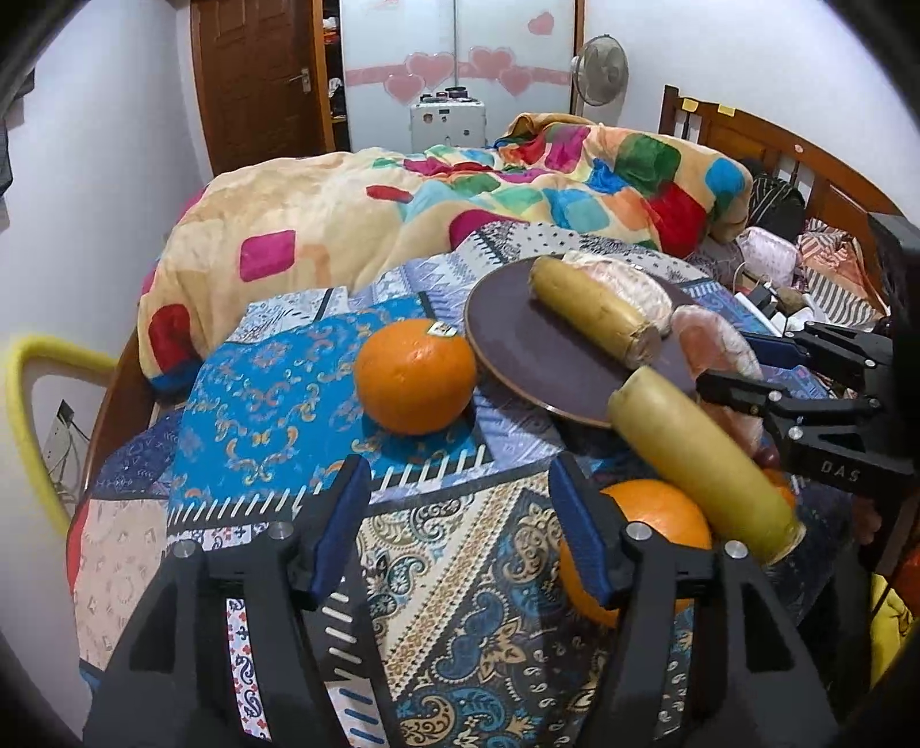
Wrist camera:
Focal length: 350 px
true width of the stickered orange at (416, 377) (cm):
6.2
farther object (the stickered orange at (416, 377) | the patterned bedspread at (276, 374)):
patterned bedspread
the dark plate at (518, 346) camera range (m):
0.233
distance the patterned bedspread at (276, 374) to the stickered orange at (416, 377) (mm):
131
